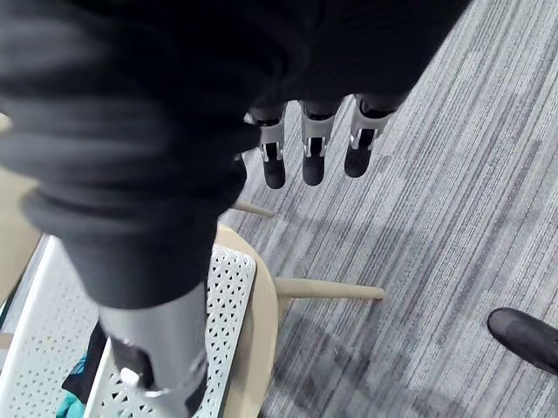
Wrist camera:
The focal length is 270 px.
**Question:** What's the distance to point (348,307) from the camera position?
**Answer:** About 63.2 centimetres

**Question:** What's the camera depth reading for point (316,188)?
**Answer:** About 74.8 centimetres

**Question:** How far is point (474,379) from where the picture was taken?
**Answer:** About 50.0 centimetres

**Question:** Give me the direct distance from point (316,188) to point (463,253).
**Answer:** About 35.8 centimetres

**Question:** how far away is point (353,32) from the camera in this shot
**Answer:** About 6.2 centimetres

**Question:** Can you tell how far point (459,369) is from the camera?
**Answer:** About 51.3 centimetres

**Question:** Depth reading at point (463,253)?
**Answer:** About 55.0 centimetres

